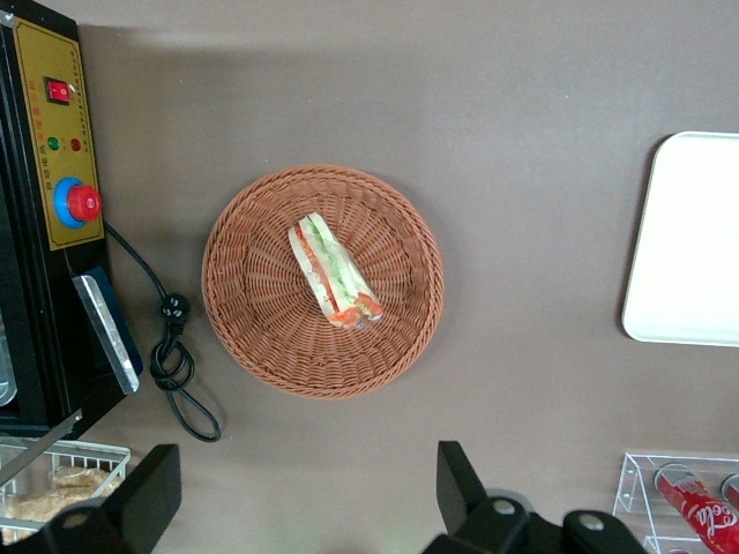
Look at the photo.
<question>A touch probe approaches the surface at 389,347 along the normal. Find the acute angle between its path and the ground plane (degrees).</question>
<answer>43</answer>
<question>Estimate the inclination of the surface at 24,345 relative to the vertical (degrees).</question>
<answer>88</answer>
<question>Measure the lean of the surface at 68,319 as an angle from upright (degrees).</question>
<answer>4</answer>
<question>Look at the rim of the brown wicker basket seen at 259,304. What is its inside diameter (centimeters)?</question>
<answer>27.1</answer>
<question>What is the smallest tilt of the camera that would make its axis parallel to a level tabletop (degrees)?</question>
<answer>76</answer>
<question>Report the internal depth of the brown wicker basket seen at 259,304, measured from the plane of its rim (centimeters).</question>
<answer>4.4</answer>
